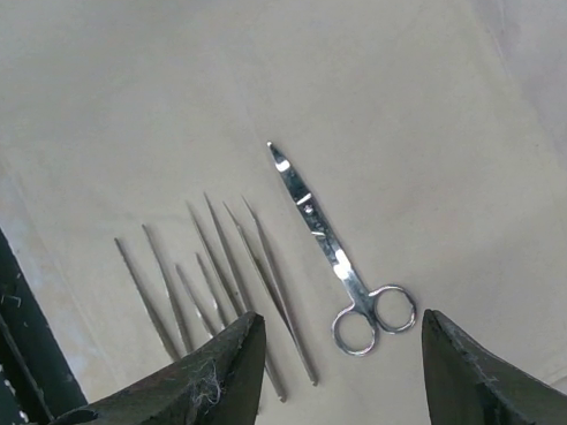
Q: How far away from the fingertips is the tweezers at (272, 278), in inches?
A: about 6.1 inches
